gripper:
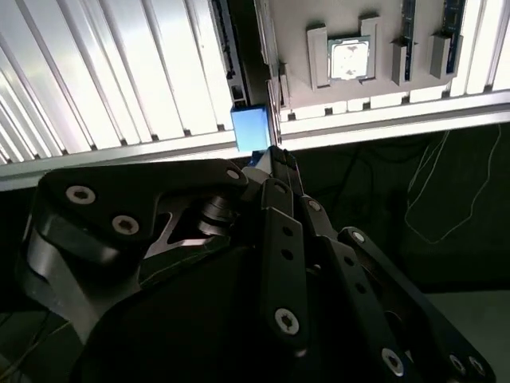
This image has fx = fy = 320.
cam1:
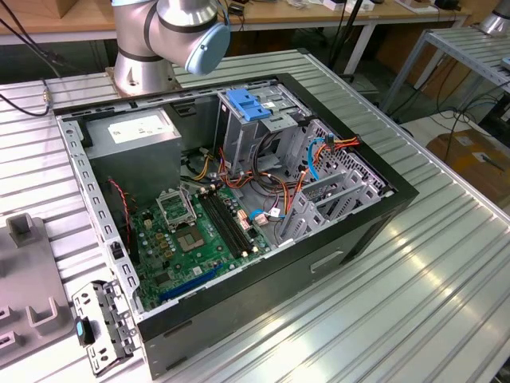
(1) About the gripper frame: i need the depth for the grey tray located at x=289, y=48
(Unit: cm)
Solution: about 29.8 cm
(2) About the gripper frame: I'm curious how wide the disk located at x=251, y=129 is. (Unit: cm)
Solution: about 2.0 cm
